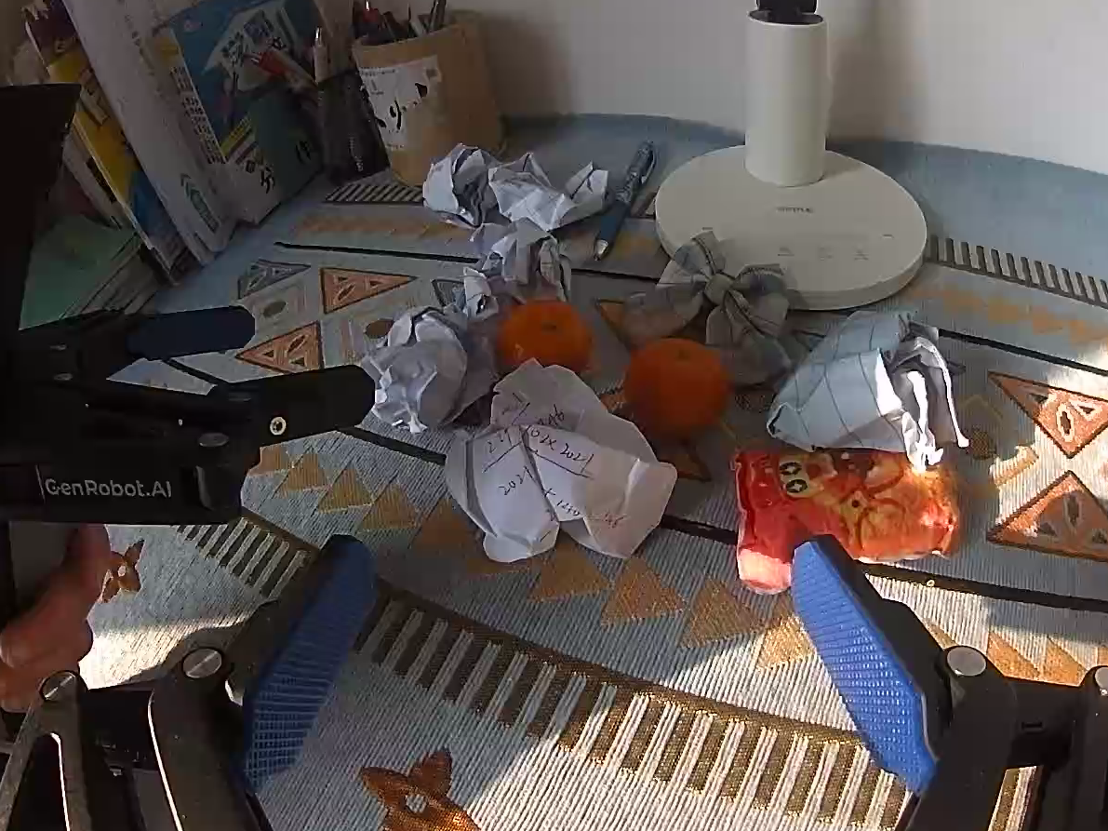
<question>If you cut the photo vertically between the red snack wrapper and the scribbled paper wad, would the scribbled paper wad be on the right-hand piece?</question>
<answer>No.</answer>
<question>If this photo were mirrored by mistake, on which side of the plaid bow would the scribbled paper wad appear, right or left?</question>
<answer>Right.</answer>
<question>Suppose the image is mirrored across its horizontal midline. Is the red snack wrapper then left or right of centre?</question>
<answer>Right.</answer>
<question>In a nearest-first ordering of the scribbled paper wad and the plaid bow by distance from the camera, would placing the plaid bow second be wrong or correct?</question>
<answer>Correct.</answer>
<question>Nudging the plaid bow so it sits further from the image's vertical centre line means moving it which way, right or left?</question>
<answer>Right.</answer>
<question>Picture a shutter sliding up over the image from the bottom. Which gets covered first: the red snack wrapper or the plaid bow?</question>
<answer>The red snack wrapper.</answer>
